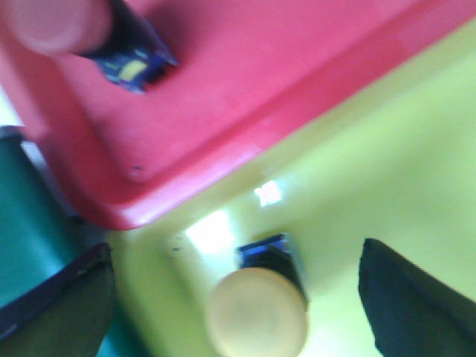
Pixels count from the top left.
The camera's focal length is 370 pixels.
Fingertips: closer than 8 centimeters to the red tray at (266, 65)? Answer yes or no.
no
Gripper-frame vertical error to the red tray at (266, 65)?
up by 5.4 centimeters
